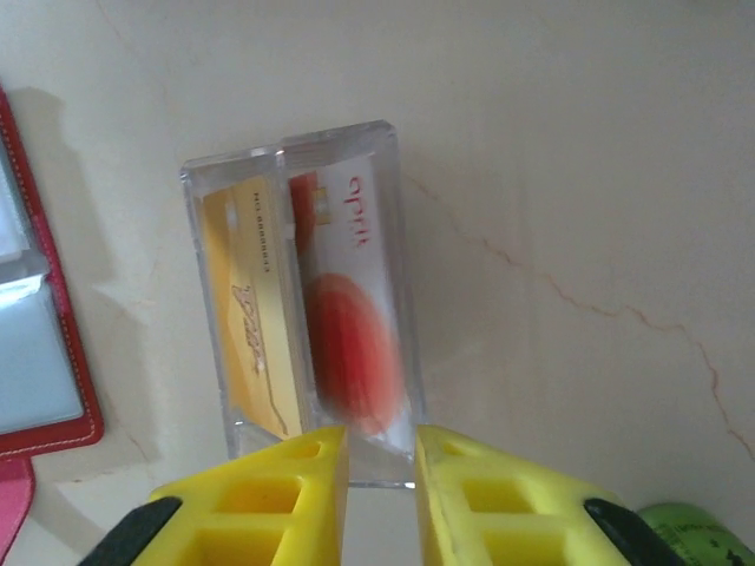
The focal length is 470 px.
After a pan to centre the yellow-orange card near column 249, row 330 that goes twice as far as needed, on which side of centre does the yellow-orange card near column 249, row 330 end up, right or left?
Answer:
right
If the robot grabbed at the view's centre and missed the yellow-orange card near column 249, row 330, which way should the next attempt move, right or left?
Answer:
left
